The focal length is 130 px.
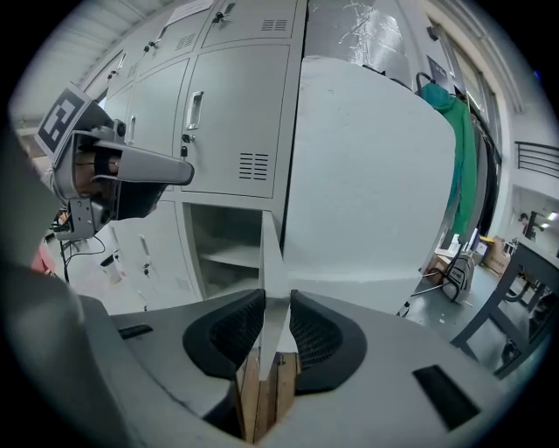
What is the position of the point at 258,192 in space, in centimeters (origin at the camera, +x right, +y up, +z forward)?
(-4.9, 7.6, 30.9)

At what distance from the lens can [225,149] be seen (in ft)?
0.91

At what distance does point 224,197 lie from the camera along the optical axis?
1.039 feet

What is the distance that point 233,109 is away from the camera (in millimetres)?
243

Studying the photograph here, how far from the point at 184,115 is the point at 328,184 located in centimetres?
40.2

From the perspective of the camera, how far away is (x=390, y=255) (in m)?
0.30

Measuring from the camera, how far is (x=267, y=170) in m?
0.29

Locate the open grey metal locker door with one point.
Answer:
(271,262)

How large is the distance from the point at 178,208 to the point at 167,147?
0.593 ft

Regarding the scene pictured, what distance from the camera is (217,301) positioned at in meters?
0.07

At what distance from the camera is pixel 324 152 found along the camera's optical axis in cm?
22.3

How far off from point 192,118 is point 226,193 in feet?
0.73

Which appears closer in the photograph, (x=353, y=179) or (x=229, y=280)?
(x=353, y=179)

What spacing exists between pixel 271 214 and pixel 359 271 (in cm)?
28.3

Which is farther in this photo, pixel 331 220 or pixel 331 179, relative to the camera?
pixel 331 220

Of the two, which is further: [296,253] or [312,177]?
[296,253]

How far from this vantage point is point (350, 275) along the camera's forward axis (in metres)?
0.32

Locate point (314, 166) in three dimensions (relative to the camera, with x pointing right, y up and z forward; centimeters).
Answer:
(6.5, 10.8, 23.4)
